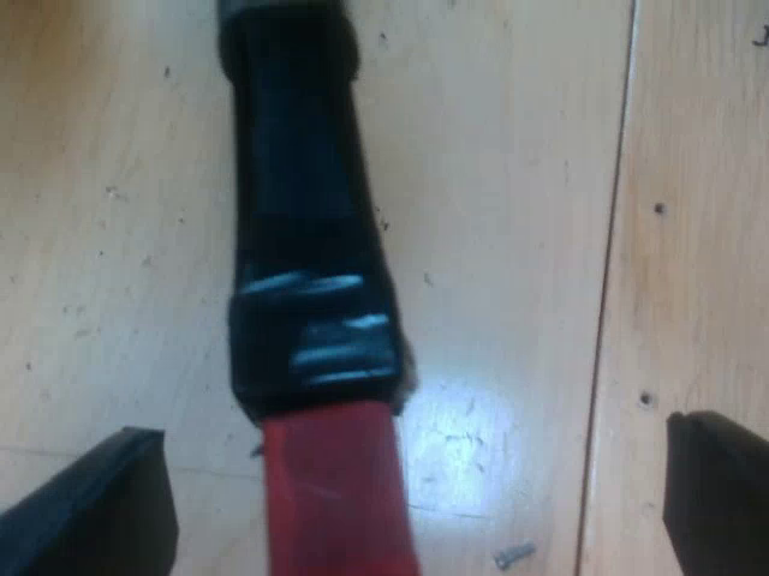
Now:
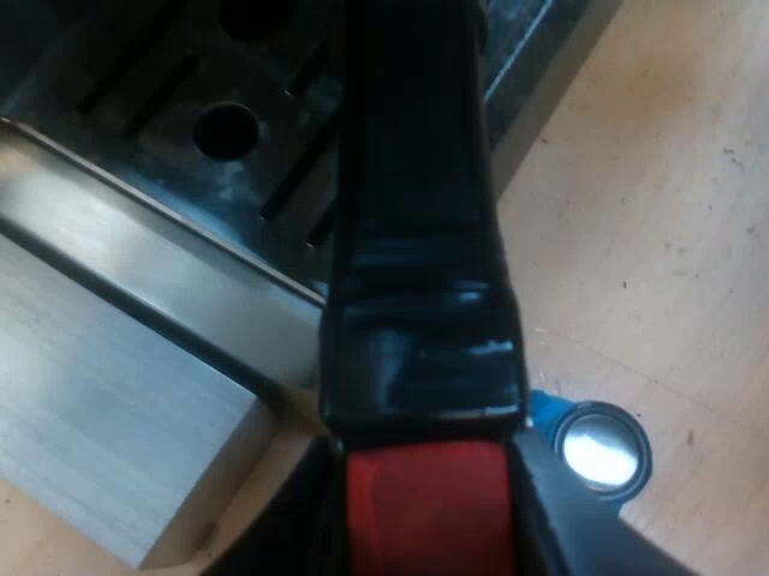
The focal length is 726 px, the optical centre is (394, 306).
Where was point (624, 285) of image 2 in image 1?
[28, 366]
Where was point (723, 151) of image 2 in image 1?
[106, 191]
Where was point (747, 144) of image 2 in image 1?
[130, 175]
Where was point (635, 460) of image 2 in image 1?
out of view
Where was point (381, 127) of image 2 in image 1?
moved
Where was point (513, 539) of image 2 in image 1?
on the gripper
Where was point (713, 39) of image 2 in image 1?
[78, 76]
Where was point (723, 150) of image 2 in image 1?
[106, 189]
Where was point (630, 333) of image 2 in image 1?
[41, 414]
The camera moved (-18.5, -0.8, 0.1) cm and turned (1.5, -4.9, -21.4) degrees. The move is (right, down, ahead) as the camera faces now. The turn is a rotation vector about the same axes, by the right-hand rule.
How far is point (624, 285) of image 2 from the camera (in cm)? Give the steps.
Match in image 1: (28, 366)
Lens distortion: small
Without the rotation = (28, 366) rotated by (-1.5, 4.9, 21.4) degrees = (101, 261)
Shift in x = 101 - 624 = -523 px
Pixels from centre = 101 - 394 = -293 px
Depth = (focal length × move right - pixels from centre × move ahead) / shift = (726 × (-18.5) - (-293) × 0.1) / (-523) = (-13431 - (-29.3)) / (-523) = -13401.7 / (-523) = 25.6 cm
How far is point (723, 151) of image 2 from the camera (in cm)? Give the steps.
Match in image 1: (106, 191)
Lens distortion: small
Without the rotation = (106, 191) rotated by (-1.5, 4.9, 21.4) degrees = (231, 130)
Shift in x = 231 - 723 = -492 px
Pixels from centre = 231 - 394 = -163 px
Depth = (focal length × move right - pixels from centre × move ahead) / shift = (726 × (-18.5) - (-163) × 0.1) / (-492) = (-13431 - (-16.3)) / (-492) = -13414.7 / (-492) = 27.3 cm
